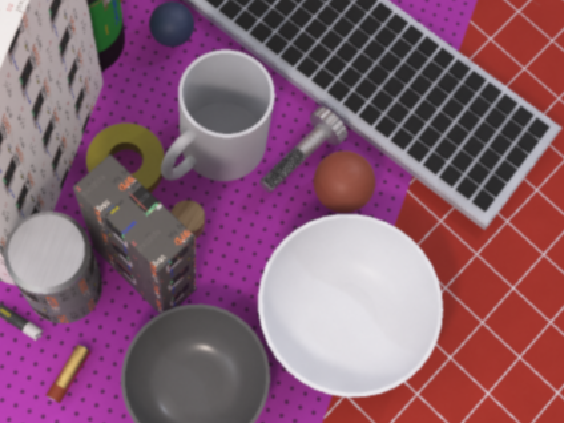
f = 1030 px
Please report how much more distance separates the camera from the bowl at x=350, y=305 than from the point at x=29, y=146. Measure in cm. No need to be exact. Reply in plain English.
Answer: Looks like 13 cm.
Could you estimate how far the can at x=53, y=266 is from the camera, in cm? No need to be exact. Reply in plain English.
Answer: Somewhere near 80 cm.
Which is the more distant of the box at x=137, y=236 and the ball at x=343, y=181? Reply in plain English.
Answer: It's the ball.
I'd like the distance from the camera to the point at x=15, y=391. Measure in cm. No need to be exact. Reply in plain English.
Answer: Looks like 89 cm.
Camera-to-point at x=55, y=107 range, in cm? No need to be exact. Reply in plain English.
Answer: Close to 83 cm.
